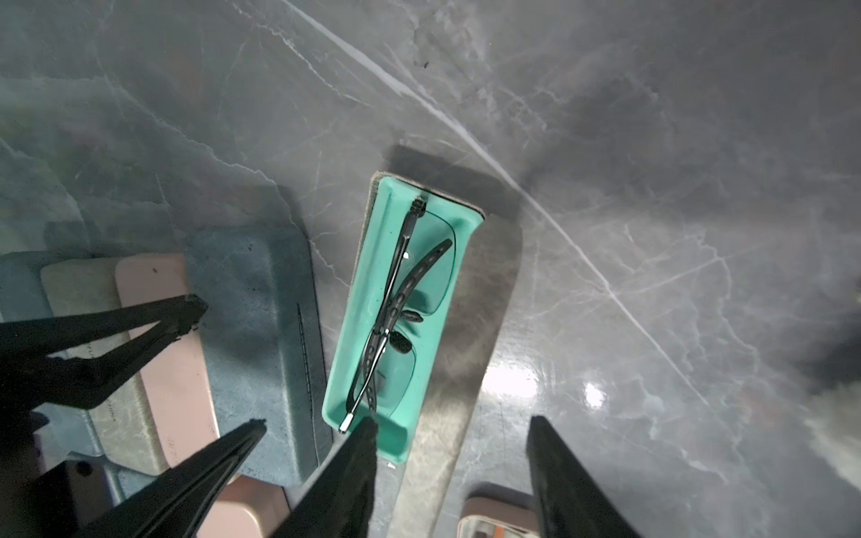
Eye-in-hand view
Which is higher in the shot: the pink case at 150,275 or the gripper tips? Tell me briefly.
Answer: In the shot, the pink case at 150,275 appears higher than the gripper tips.
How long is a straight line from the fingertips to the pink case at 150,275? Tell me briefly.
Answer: Straight-line range from the fingertips to the pink case at 150,275: 222 millimeters.
